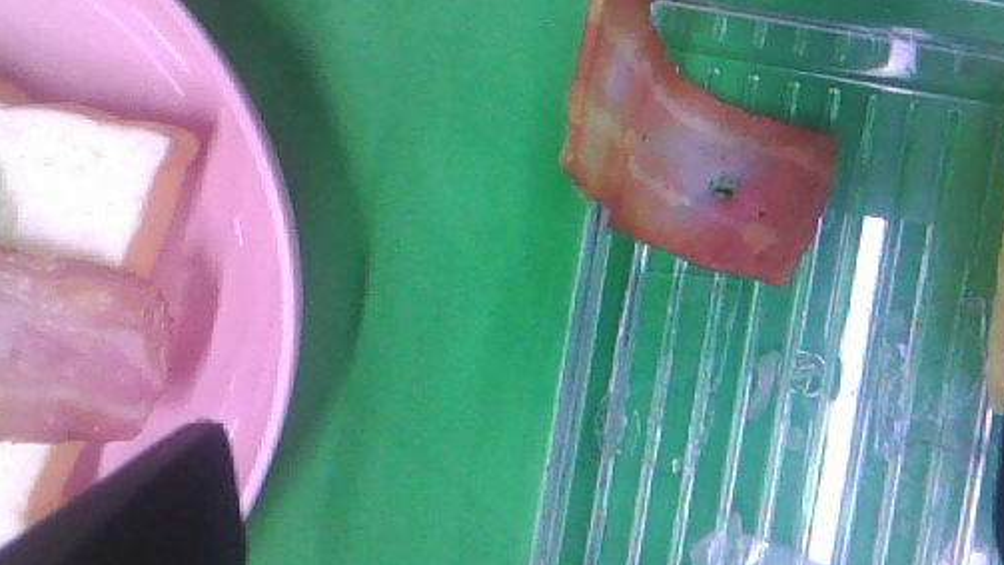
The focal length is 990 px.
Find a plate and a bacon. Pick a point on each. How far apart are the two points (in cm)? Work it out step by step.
Plate: pixel (68, 14), depth: about 24.5 cm
Bacon: pixel (64, 334), depth: about 23.0 cm
Difference across the image: about 7.6 cm
Depth difference = 24.5 - 23.0 = 1.5 cm
Straight-line distance = sqrt(difference across the image^2 + depth difference^2) = sqrt(7.6^2 + 1.5^2) = 7.7 cm
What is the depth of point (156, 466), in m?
0.103
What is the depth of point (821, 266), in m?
0.267
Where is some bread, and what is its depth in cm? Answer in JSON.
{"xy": [94, 178], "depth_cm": 23.3}
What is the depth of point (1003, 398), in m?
0.263
